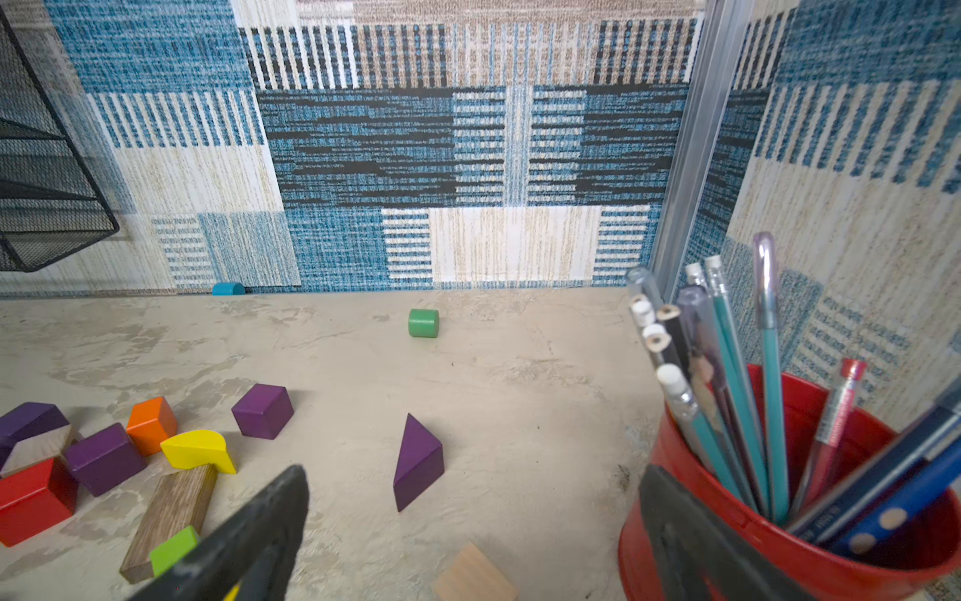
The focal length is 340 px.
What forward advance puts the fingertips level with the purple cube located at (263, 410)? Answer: Roughly 14.0 cm ahead of the tips.
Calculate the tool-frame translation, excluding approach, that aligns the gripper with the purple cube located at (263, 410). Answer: Aligning the claw with the purple cube located at (263, 410) in gripper coordinates takes 17.1 cm to the left and 10.8 cm down.
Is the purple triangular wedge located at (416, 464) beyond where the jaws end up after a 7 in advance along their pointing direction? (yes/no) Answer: No.
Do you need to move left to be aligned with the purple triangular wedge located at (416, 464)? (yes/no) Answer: Yes.
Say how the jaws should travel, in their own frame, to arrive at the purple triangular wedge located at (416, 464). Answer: Shift 4.1 cm to the left, 10.7 cm down and 9.5 cm forward.
